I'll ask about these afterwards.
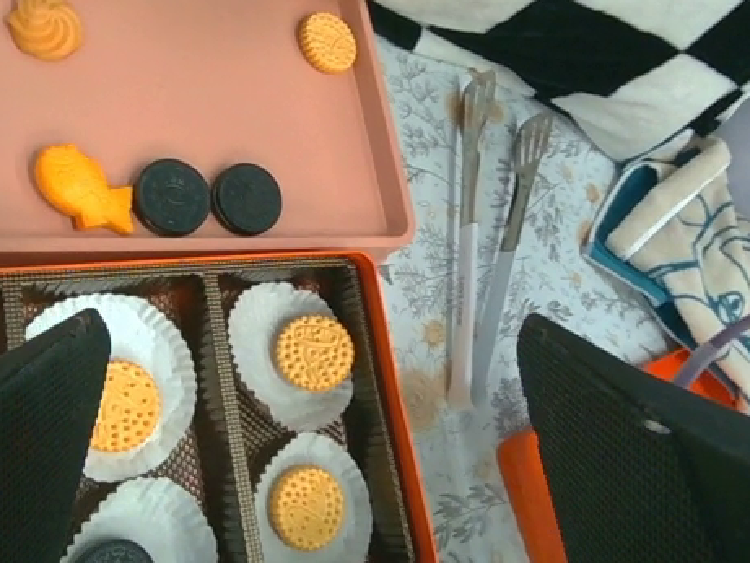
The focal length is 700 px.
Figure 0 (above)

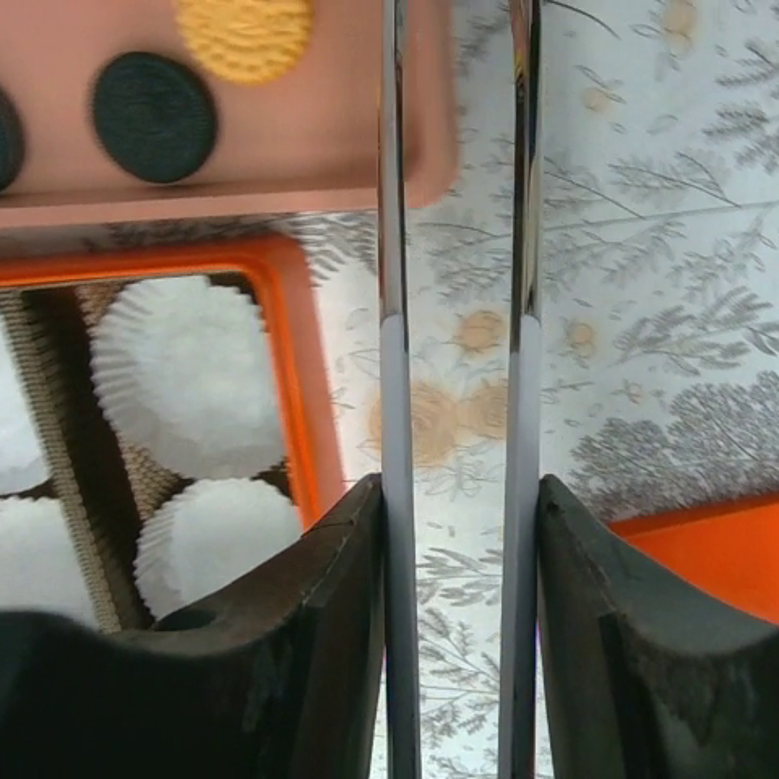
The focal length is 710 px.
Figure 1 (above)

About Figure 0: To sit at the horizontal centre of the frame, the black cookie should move right.
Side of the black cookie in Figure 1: left.
